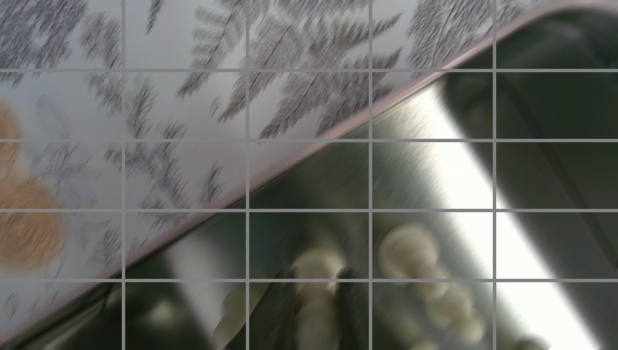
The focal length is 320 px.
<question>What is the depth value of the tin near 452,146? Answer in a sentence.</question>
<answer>It's about 11.3 cm away.</answer>
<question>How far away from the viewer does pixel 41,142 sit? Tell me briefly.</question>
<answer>Estimated at 13.2 cm.</answer>
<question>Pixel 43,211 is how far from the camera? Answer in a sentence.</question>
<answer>It's roughly 13.4 cm from the lens.</answer>
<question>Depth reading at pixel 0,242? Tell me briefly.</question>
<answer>Somewhere near 13.7 cm.</answer>
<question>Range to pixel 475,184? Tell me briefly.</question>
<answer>Somewhere near 11.3 cm.</answer>
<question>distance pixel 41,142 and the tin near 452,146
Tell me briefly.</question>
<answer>Around 16.6 cm, point to point.</answer>
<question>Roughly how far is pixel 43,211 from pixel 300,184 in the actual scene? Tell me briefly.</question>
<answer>Close to 11.3 cm.</answer>
